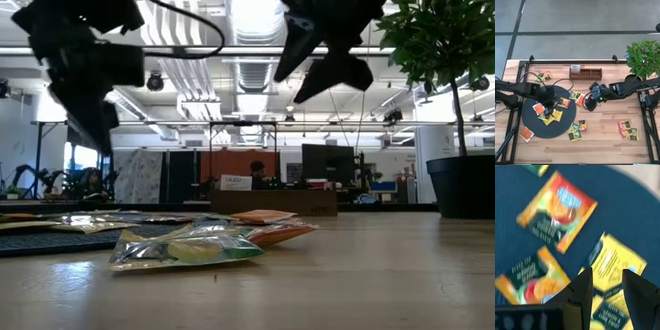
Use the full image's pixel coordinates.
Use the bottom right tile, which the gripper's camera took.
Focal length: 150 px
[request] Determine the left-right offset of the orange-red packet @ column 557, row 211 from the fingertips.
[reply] The left/right gap between the gripper fingers and the orange-red packet @ column 557, row 211 measures 5.7 cm to the left.
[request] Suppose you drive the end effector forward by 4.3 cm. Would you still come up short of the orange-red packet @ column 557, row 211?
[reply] yes
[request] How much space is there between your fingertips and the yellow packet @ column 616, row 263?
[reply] Distance from the fingertips to the yellow packet @ column 616, row 263: 8.8 cm.
